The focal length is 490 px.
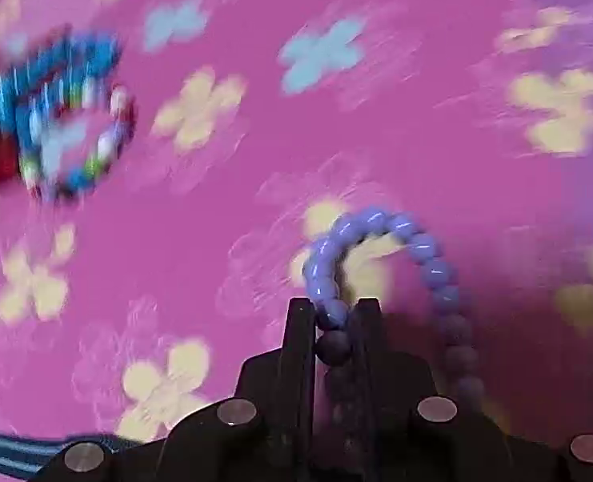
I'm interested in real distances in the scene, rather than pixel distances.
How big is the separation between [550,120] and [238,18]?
15.8 cm

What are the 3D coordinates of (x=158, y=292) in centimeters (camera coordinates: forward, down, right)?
(17.1, 1.9, -4.9)

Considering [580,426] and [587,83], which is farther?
[587,83]

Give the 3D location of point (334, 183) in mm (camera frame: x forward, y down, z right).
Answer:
(171, -20, 13)

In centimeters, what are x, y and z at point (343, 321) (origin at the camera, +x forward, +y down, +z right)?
(13.5, 2.2, 1.3)

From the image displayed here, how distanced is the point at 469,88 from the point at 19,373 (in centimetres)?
21.0

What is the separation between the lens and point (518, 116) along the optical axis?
16.1 centimetres

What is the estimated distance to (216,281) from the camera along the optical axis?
16.7 centimetres

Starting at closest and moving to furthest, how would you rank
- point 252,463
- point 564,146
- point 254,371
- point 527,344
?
point 252,463
point 254,371
point 527,344
point 564,146

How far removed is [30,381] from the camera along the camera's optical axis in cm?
17.0

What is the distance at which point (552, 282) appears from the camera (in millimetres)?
134

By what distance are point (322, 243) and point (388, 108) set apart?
60 mm

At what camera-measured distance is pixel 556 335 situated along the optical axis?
12.7 centimetres

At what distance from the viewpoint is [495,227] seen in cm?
14.7

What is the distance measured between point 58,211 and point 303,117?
11.8 cm

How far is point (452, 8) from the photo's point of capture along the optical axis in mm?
193

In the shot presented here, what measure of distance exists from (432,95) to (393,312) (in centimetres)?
8.5

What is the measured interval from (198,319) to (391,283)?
6.5 cm

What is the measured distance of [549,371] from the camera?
124 mm

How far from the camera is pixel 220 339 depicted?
15.7 centimetres

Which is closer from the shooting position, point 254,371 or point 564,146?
point 254,371

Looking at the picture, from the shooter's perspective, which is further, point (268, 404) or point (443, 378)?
point (443, 378)

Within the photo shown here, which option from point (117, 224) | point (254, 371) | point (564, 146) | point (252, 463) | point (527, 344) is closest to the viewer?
point (252, 463)
